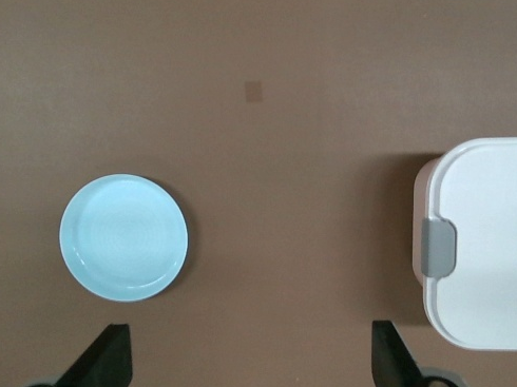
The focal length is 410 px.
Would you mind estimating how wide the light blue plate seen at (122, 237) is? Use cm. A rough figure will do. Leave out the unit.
19
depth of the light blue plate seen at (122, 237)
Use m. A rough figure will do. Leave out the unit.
0.60
